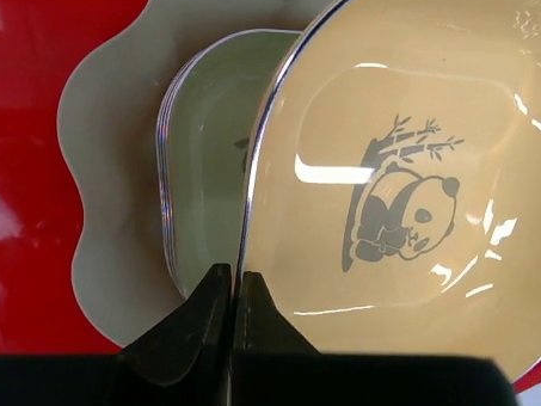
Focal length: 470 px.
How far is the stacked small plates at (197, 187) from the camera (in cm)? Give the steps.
Physical size ~ 11.1 cm
Endpoints: (173, 279), (239, 32)
Size in the image = sqrt((239 - 173)**2 + (279 - 32)**2) = 256 px
Distance from the camera = focal length * physical size / size in the image = 470 * 11.1 / 256 = 20.4 cm
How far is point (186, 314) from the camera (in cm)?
10.1
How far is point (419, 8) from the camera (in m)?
0.138
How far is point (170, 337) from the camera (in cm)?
8.8
